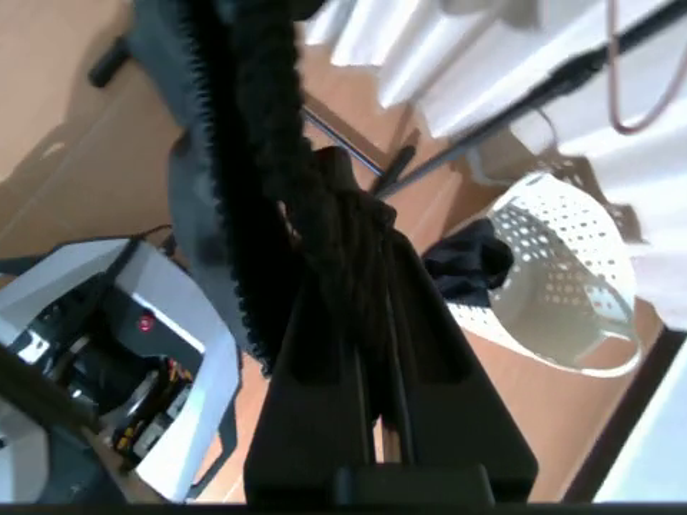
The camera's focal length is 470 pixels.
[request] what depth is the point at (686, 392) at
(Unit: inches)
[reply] 50.3 in
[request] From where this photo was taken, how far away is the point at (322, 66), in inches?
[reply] 50.3 in
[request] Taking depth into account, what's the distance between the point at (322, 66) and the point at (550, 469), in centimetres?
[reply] 132.8 cm
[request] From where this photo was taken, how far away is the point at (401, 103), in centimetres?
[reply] 131.9 cm
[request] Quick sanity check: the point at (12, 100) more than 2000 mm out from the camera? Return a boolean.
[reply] False
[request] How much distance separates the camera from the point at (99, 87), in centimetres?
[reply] 115.2 cm
